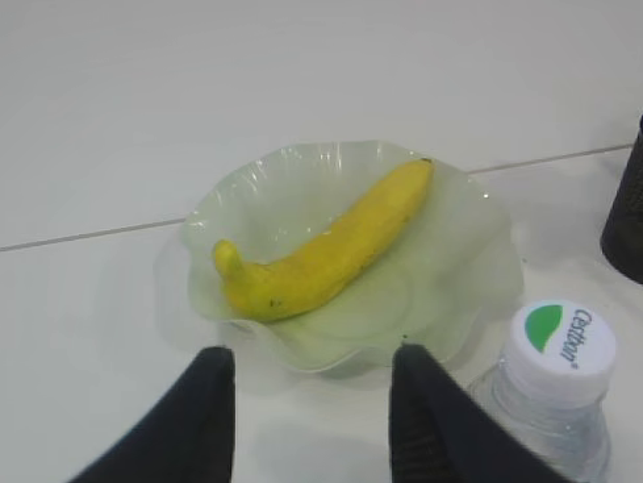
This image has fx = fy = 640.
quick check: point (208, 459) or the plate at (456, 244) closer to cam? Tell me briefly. Point (208, 459).
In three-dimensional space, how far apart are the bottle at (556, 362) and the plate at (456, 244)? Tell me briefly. 269 mm
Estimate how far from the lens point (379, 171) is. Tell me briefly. About 486 mm from the camera.
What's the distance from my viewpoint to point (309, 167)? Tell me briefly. Somewhere near 493 mm.
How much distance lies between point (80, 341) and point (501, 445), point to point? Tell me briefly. roughly 388 mm
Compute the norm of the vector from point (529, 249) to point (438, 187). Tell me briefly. Roughly 84 mm in a straight line.
